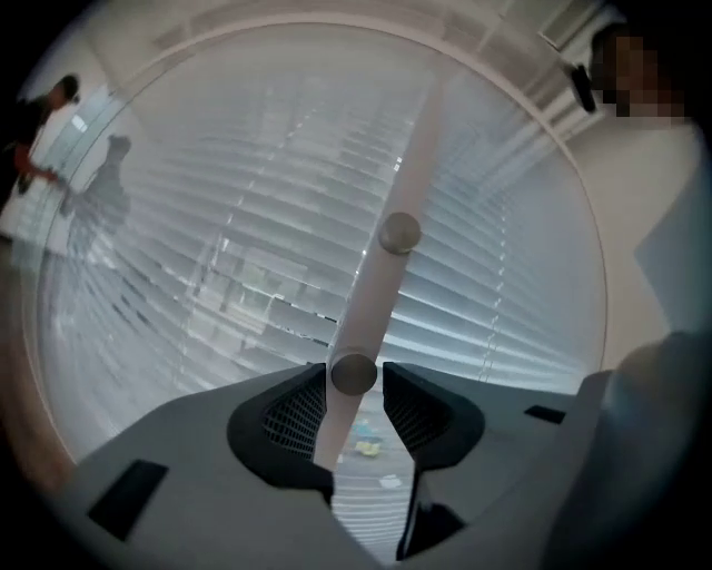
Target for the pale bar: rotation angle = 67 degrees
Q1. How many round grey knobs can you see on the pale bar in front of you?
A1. Two

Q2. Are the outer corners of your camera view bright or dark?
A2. Dark

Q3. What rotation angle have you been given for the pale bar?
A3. The rotation angle given for the pale bar is 67 degrees.

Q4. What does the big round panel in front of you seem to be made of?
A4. Glass or clear plastic

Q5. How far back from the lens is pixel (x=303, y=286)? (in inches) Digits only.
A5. 5.5

